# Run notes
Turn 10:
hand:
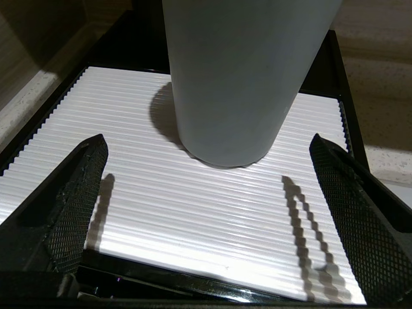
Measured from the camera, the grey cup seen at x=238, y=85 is 0.117 metres away.
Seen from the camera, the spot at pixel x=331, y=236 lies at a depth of 0.136 metres.
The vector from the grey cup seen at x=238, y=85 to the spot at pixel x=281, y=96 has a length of 0.022 metres.
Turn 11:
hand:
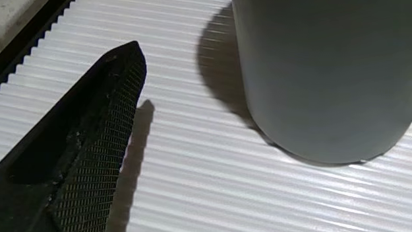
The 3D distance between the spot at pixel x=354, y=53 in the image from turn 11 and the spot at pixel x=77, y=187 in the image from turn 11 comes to 0.064 metres.
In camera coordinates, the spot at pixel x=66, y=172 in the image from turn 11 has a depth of 0.082 metres.
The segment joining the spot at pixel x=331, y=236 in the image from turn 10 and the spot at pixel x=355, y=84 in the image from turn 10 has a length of 0.230 metres.
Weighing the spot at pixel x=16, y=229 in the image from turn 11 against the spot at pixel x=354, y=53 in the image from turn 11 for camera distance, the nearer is the spot at pixel x=16, y=229 in the image from turn 11.
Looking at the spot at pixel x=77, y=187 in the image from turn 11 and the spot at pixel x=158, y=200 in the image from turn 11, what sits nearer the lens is the spot at pixel x=77, y=187 in the image from turn 11.
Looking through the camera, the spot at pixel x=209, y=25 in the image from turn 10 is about 0.100 metres away.
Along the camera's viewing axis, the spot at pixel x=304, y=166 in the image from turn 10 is 0.164 metres out.
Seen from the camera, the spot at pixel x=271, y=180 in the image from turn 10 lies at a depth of 0.155 metres.
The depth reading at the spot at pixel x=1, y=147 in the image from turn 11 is 0.151 metres.
